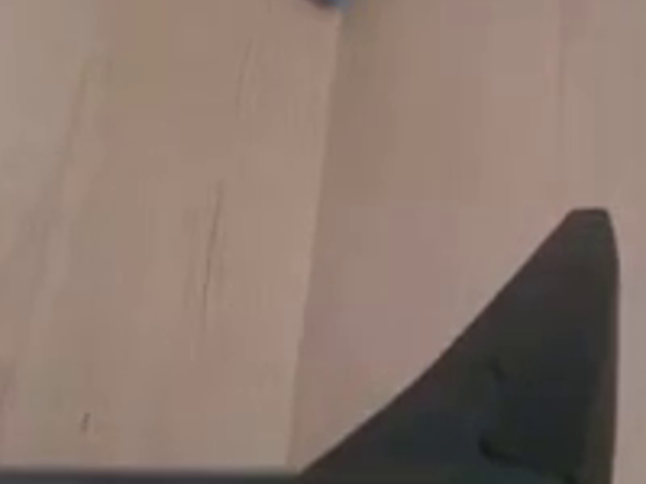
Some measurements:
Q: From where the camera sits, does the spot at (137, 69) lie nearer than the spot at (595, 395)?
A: no
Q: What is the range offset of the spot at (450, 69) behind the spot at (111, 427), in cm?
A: about 2.9 centimeters
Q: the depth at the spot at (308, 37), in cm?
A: about 22.0 centimeters
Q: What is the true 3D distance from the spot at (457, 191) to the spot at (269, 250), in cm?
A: about 3.8 centimeters
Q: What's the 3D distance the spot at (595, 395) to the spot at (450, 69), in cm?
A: about 15.7 centimeters
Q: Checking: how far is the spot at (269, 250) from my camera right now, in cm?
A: about 20.2 centimeters
